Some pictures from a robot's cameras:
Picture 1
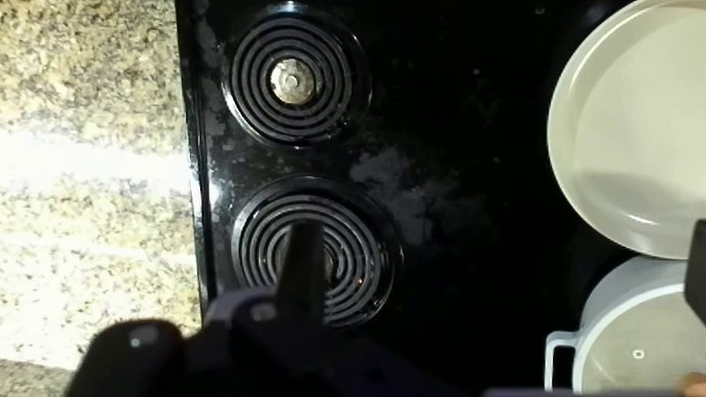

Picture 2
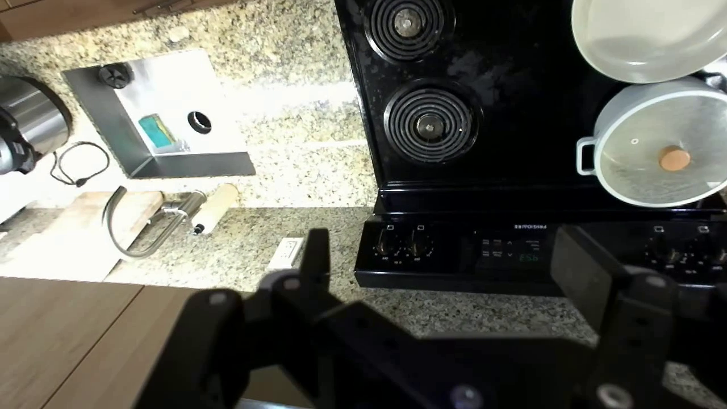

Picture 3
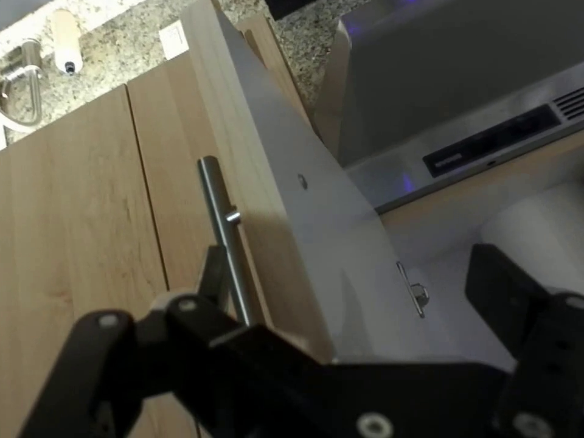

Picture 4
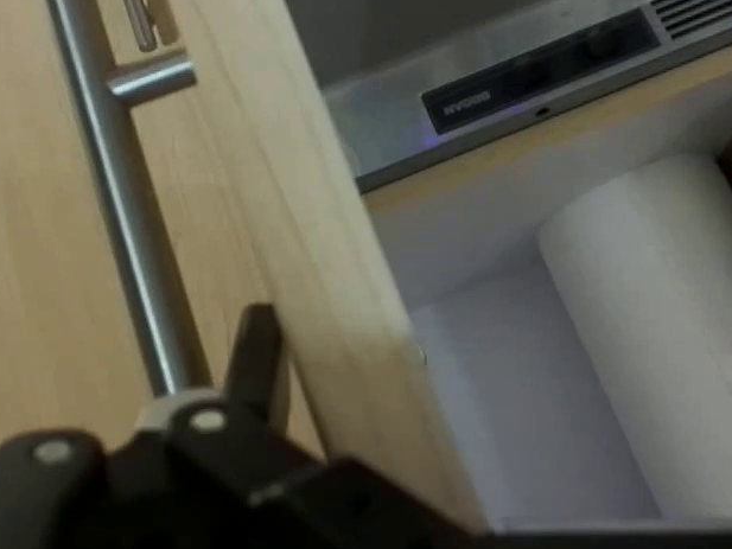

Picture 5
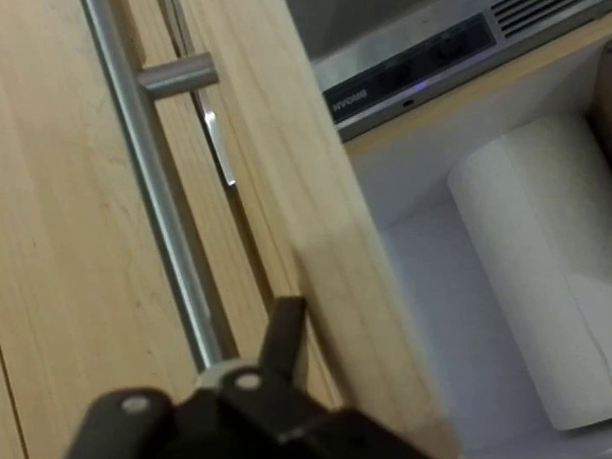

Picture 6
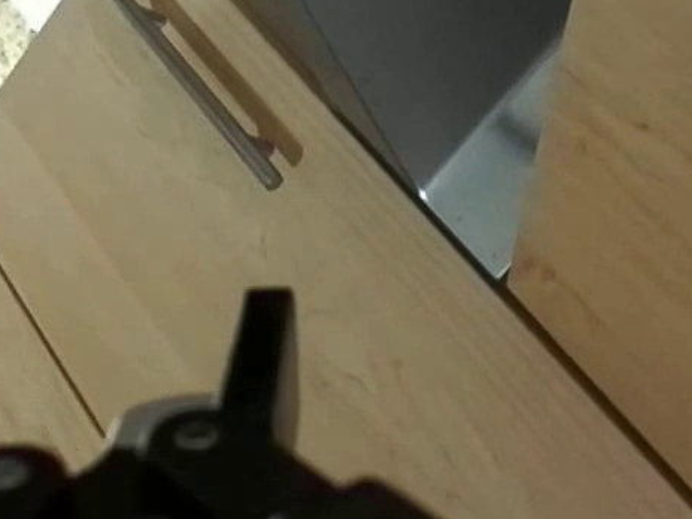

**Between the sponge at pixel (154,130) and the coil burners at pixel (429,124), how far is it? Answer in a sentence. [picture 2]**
The distance of the coil burners at pixel (429,124) from the sponge at pixel (154,130) is about 1004 mm.

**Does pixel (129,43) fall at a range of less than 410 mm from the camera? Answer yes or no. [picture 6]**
No.

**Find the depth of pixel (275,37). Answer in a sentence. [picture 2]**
From the lens, pixel (275,37) is about 981 mm away.

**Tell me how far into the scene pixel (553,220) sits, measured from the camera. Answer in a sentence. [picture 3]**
The picture puts pixel (553,220) at a depth of 610 mm.

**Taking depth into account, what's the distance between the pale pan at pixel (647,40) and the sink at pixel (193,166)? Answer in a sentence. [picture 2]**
A string stretched from the pale pan at pixel (647,40) to the sink at pixel (193,166) would measure 1293 mm.

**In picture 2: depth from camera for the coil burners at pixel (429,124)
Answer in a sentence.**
The distance from the camera to the coil burners at pixel (429,124) comes out to 968 mm.

